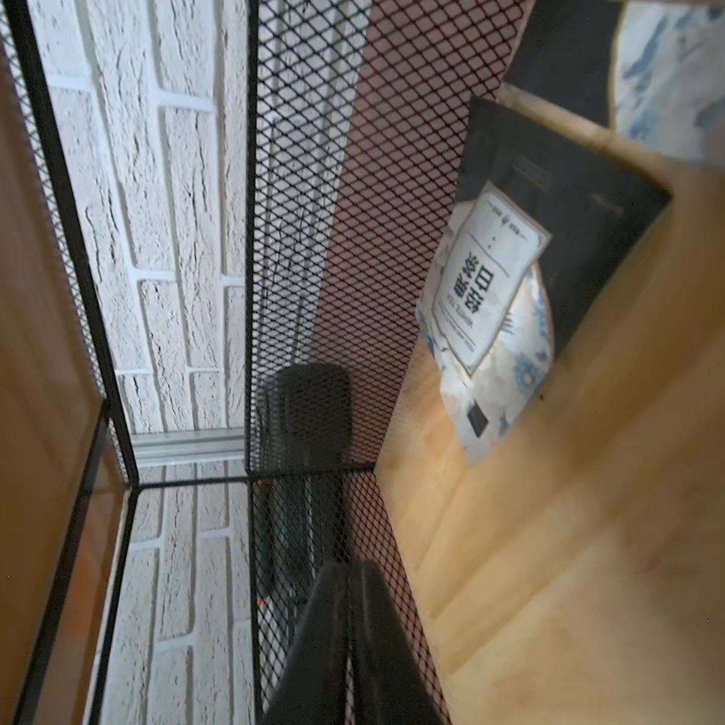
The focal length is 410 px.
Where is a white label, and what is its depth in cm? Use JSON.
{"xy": [498, 243], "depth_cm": 12.4}
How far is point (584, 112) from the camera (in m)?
0.093
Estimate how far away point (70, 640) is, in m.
0.141
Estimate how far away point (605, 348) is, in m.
0.099
